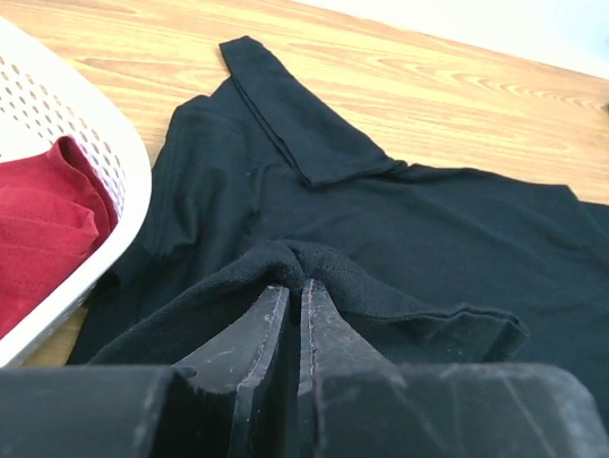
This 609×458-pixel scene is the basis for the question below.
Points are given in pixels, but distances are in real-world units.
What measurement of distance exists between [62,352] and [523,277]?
1.209ft

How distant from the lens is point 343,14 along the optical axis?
0.501 metres

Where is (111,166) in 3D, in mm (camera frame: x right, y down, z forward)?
(-121, -39, 281)

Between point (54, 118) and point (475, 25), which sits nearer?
point (54, 118)

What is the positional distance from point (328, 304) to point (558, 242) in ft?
1.265

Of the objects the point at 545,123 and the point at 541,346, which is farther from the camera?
the point at 545,123

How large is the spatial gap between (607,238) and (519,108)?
0.175m

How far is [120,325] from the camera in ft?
0.948

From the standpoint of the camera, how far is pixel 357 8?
1.671 ft

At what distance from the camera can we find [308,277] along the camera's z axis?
0.492 feet

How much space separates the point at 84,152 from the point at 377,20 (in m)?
0.365

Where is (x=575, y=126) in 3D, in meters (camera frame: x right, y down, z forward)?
(0.322, -0.122, 0.517)

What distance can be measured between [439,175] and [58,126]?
312mm

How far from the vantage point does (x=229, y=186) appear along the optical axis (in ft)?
1.050

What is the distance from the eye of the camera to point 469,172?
425mm

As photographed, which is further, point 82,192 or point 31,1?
point 31,1

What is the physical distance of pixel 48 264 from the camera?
21.7 cm

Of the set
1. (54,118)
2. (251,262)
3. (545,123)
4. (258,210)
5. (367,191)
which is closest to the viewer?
(251,262)

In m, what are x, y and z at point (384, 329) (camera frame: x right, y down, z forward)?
(0.031, 0.039, 0.171)

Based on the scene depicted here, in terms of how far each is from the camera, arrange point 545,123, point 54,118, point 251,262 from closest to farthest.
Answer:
1. point 251,262
2. point 54,118
3. point 545,123

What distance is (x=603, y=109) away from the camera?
54.8cm

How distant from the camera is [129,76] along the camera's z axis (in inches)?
15.27

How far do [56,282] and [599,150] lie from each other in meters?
0.563
